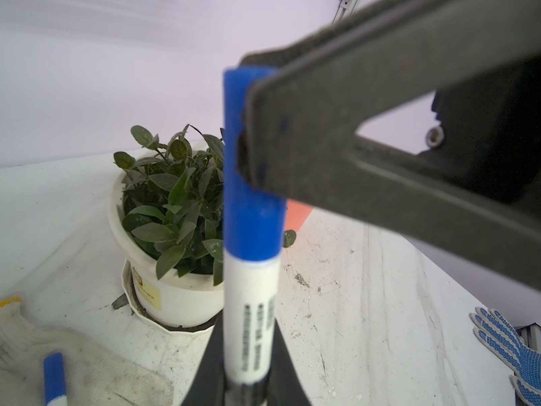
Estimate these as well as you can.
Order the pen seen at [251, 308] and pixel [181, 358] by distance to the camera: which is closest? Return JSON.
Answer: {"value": "pen seen at [251, 308]"}
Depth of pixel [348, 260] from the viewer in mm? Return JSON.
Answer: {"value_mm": 465}
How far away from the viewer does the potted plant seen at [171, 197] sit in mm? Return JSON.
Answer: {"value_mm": 153}
